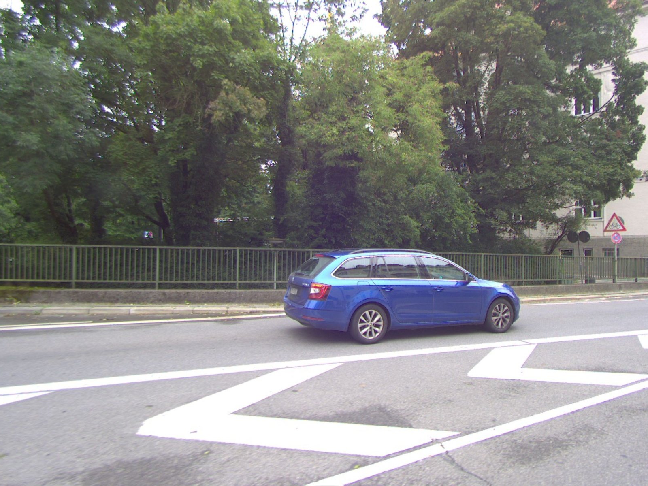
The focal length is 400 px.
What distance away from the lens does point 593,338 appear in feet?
21.7

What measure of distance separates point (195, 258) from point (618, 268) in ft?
55.5

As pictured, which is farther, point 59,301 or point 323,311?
point 59,301

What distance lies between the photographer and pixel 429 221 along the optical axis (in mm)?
17946

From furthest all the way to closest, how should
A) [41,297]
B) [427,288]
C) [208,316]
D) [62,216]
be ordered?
1. [62,216]
2. [41,297]
3. [208,316]
4. [427,288]

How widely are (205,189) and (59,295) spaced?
23.5 feet

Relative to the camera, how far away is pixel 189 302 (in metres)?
9.50

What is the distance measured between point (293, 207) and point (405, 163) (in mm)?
6565

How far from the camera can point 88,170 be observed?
13.7 meters

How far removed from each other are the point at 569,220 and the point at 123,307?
2336 cm

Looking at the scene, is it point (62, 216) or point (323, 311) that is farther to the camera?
point (62, 216)

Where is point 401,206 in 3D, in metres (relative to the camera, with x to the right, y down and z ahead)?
(3.52, -1.59, 18.03)

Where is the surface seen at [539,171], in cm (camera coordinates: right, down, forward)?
(902, -289, 1660)

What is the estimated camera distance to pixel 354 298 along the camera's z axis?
6093mm

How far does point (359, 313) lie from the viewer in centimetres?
624

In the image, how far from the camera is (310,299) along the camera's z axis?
19.5 ft

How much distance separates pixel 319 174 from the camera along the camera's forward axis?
1701 cm

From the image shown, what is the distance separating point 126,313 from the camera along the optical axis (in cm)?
856

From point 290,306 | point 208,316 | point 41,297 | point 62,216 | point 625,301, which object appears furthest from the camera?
point 62,216

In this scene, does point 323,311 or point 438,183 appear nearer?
point 323,311

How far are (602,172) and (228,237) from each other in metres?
16.2

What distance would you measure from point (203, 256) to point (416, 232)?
907cm

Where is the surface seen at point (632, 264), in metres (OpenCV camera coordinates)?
(12.93, 0.87, 16.51)
